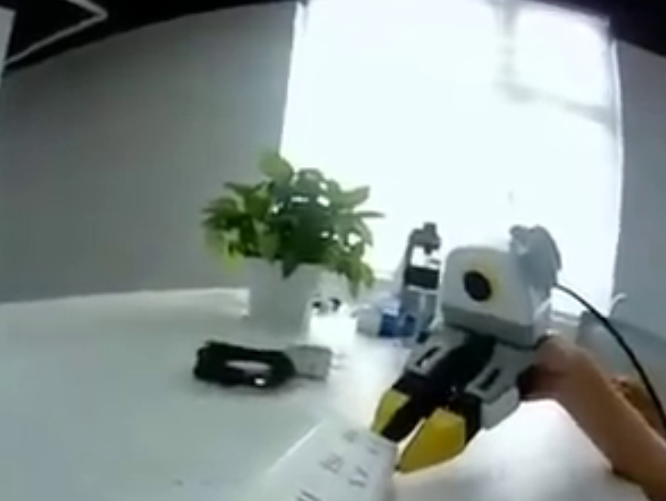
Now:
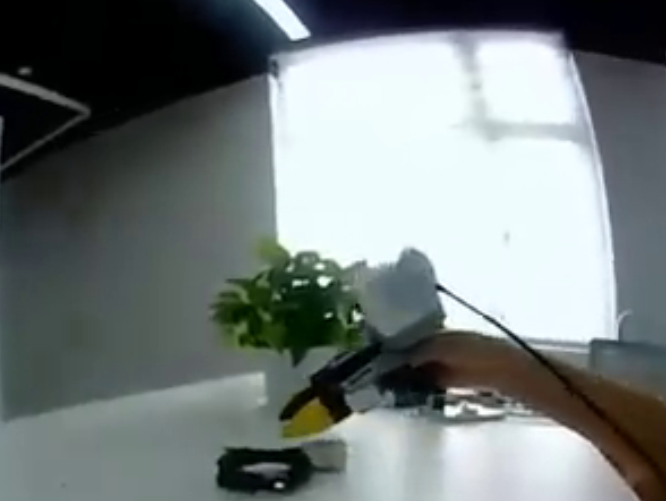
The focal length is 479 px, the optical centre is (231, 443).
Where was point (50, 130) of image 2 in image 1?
[63, 28]
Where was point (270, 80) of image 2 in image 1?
[298, 7]
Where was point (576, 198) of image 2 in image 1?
[591, 176]
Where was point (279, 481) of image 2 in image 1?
[260, 378]
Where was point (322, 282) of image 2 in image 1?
[323, 201]
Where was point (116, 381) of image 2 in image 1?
[97, 283]
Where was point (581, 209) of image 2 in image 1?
[594, 188]
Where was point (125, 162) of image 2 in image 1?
[135, 66]
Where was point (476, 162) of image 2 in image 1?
[496, 120]
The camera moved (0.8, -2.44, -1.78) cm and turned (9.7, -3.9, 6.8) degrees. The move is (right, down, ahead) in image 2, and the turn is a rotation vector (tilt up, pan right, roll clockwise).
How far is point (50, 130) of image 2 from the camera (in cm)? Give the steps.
Same point in image 1: (63, 28)
Lens distortion: too large to triangulate
Depth by eye ≈ 254.3 cm
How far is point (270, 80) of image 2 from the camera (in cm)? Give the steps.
Same point in image 1: (298, 7)
Lens distortion: too large to triangulate
Depth by eye ≈ 211.1 cm
